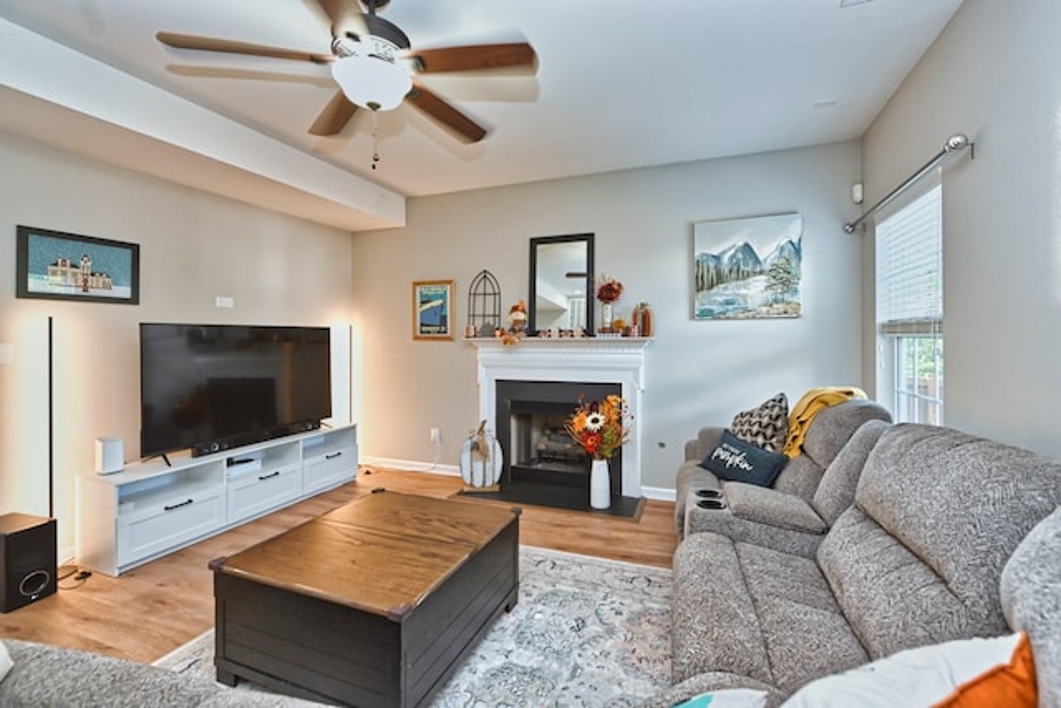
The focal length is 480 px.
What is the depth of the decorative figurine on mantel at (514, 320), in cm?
417.6
